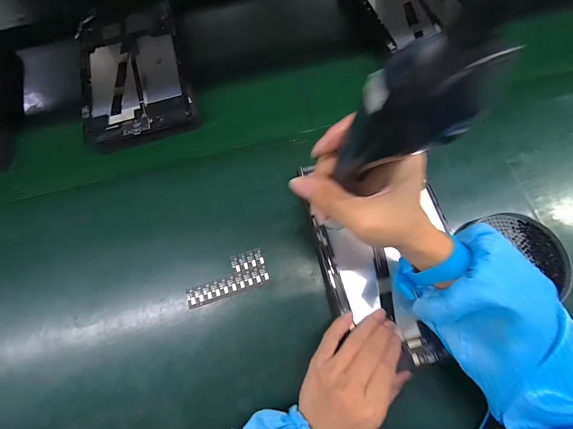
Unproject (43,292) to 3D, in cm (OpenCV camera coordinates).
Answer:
(-29.8, 9.6, 33.6)

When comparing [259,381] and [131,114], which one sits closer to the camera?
[259,381]

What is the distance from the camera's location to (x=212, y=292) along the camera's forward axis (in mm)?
328

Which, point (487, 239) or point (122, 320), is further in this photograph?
point (122, 320)

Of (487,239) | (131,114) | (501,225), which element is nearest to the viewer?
(487,239)

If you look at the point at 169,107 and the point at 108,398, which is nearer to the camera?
the point at 108,398

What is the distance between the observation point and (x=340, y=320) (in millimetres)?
286

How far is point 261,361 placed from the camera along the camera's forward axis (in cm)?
30.7

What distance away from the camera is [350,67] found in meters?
0.46

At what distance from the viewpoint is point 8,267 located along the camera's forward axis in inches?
13.61

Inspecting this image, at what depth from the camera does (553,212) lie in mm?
343

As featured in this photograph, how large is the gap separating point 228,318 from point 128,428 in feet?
0.48

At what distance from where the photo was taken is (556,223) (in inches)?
13.32

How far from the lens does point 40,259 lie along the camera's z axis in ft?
1.15

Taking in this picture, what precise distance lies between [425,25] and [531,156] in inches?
9.51

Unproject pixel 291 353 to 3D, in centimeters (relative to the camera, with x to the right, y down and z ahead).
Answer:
(0.5, 15.8, 31.1)

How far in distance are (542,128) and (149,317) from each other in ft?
1.86

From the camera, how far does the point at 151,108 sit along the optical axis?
382 millimetres

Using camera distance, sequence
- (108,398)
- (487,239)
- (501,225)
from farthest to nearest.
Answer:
(501,225) → (108,398) → (487,239)

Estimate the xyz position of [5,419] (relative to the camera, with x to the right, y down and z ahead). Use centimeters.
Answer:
(-30.1, 21.9, 29.3)

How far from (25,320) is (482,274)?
0.47 metres

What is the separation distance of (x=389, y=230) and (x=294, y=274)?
185 mm

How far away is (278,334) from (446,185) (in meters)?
0.29
